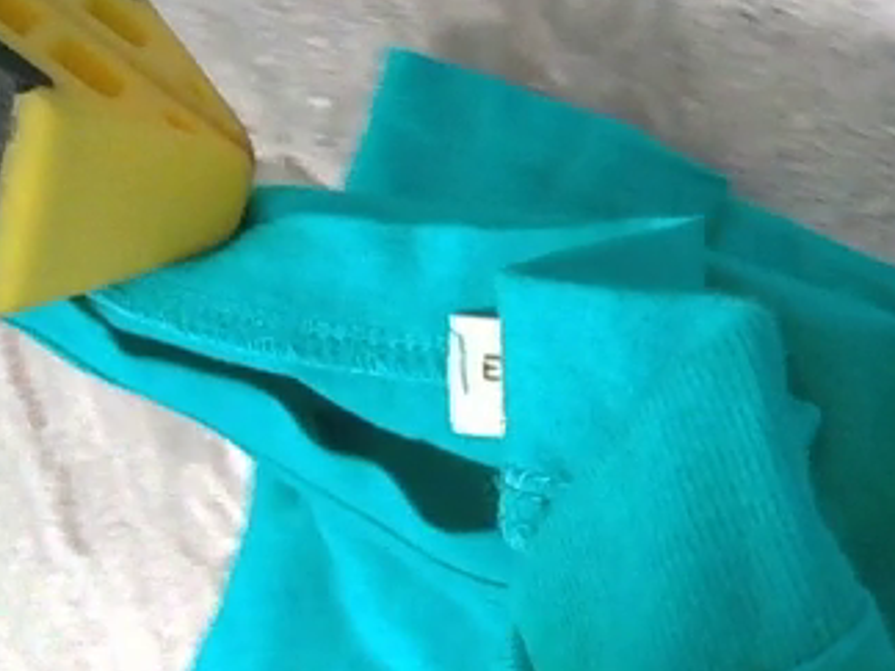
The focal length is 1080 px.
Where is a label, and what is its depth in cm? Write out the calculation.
Location: (473, 335)
Edges: (476, 316), (476, 434)
Size in pixels = 434 - 316 = 118 px
True size ~ 1.6 cm
Depth = focal length * true size / size in pixels = 1080 * 1.6 / 118 = 14.6 cm
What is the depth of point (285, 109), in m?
0.29
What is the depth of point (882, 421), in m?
0.15
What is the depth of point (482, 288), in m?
0.14
